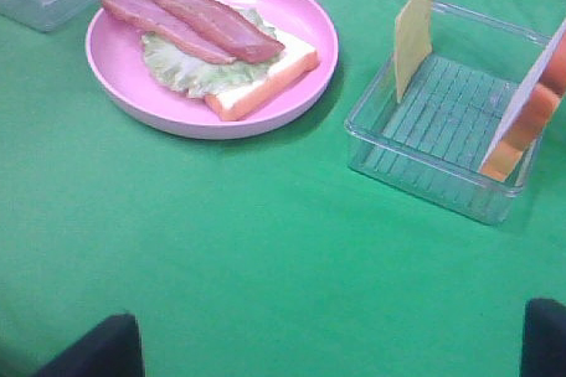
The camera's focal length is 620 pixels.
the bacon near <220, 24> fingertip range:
0.448 m.
